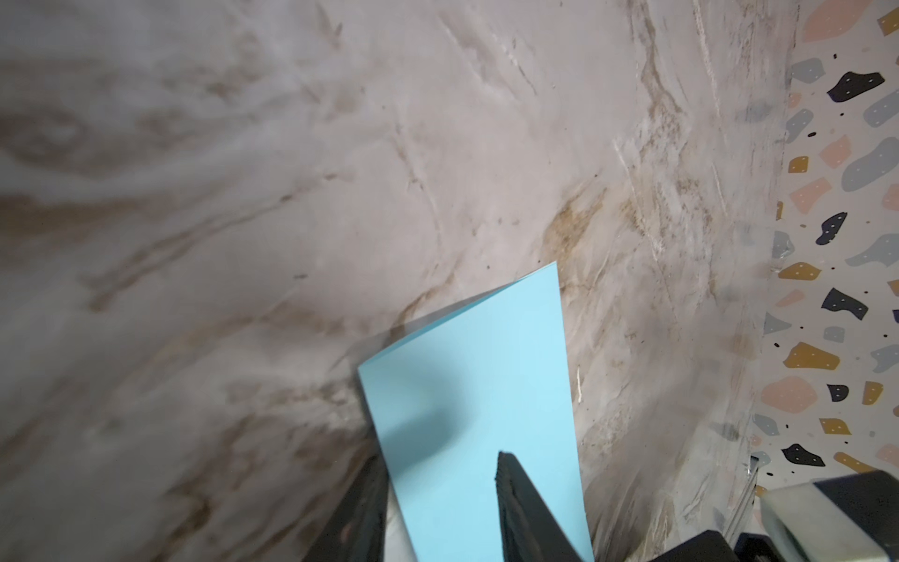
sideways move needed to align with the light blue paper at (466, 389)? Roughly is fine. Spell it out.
right: one centimetre
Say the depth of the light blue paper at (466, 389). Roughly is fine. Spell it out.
twelve centimetres
